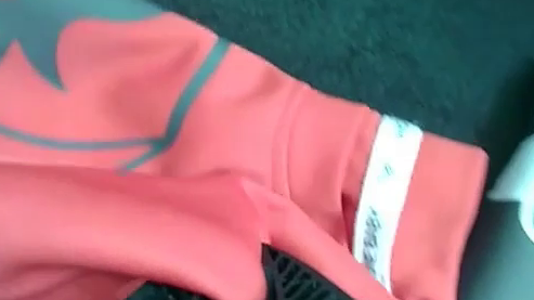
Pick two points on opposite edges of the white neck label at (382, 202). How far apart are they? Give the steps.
True span ≈ 1.3 cm
Edge pixels: (359, 198), (403, 207)
Span in pixels = √((403 - 359)² + (207 - 198)²) = 45 px
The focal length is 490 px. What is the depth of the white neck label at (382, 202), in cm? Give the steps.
Depth = focal length · true span / span in pixels = 490 · 1.3 / 45 = 14.2 cm
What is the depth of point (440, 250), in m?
0.145
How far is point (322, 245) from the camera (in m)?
0.141
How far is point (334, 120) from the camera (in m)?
0.141
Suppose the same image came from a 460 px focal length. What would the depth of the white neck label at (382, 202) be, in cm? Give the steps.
Depth = focal length · true span / span in pixels = 460 · 1.3 / 45 = 13.3 cm
